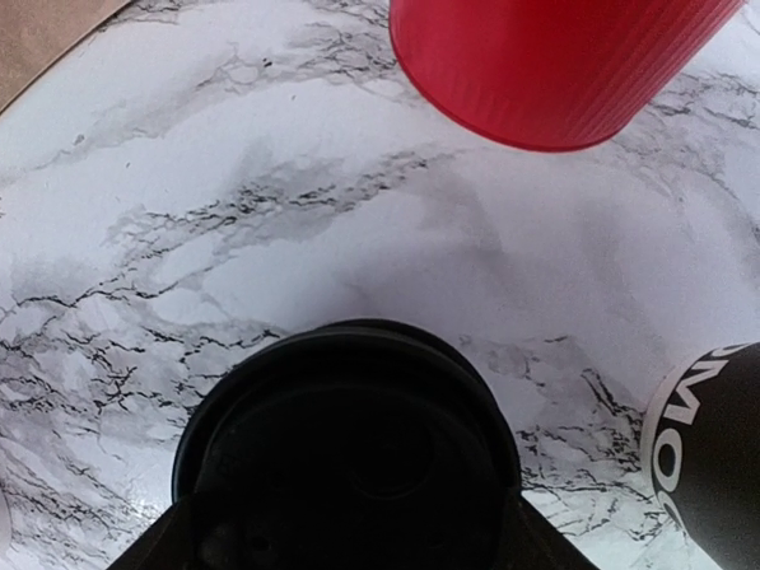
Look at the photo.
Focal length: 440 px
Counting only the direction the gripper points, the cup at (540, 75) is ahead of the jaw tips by 50 millimeters.
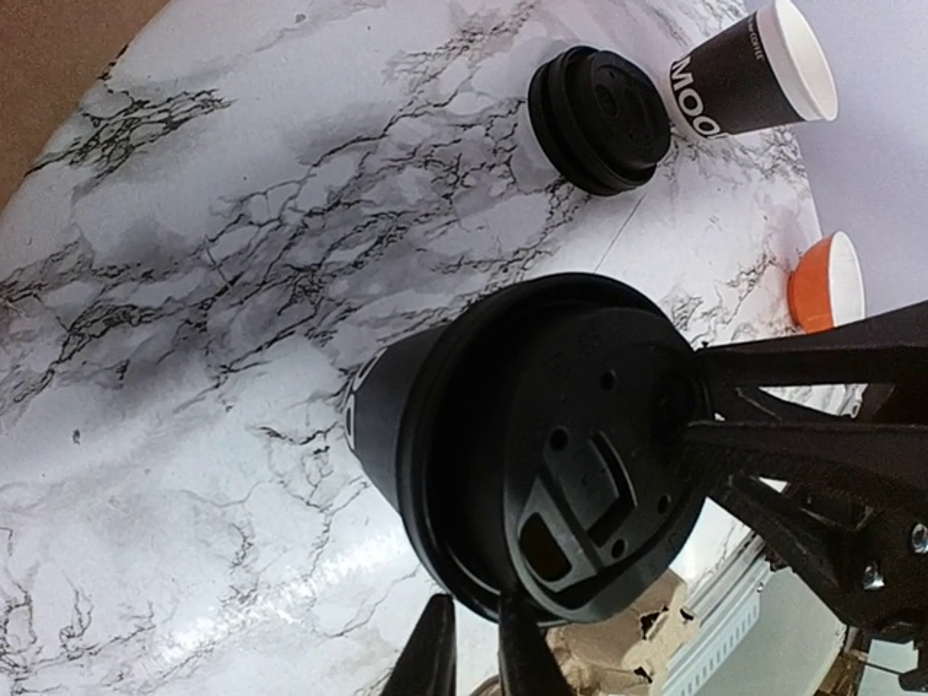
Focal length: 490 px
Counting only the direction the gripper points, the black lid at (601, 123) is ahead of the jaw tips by 190 millimeters.
